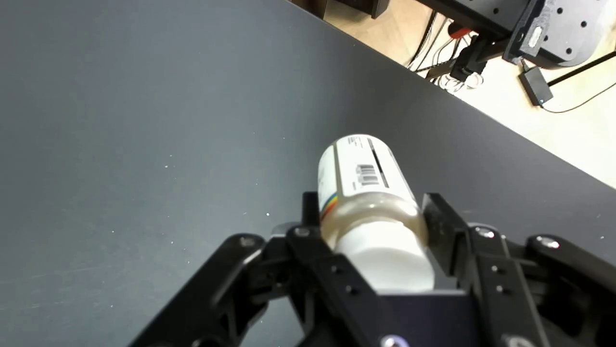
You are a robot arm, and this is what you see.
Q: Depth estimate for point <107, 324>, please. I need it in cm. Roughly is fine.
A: Depth: 41 centimetres.
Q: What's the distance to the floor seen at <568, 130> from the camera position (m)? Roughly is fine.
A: The depth is 1.17 metres.
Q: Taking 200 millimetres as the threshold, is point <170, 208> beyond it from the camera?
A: yes
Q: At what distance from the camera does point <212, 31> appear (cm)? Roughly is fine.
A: 36 centimetres from the camera.
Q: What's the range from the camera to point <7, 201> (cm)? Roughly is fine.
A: Roughly 38 centimetres from the viewpoint.
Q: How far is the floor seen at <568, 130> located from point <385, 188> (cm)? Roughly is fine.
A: My estimate is 132 centimetres.
